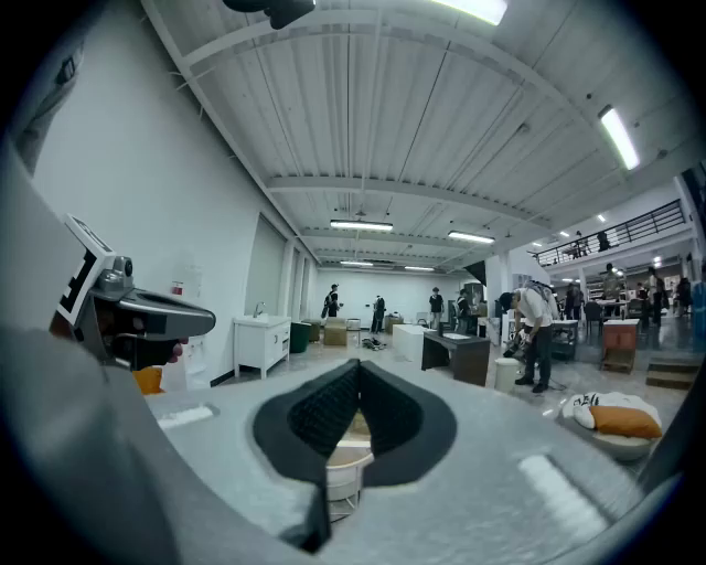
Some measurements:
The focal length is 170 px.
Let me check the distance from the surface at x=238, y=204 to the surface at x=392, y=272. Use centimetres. 446.7 cm
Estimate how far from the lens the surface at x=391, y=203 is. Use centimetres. 283.7 cm
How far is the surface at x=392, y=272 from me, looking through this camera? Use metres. 5.313 m
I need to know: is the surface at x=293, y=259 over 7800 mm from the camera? No
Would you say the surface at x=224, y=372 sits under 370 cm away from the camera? Yes
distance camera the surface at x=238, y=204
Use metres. 1.832 m
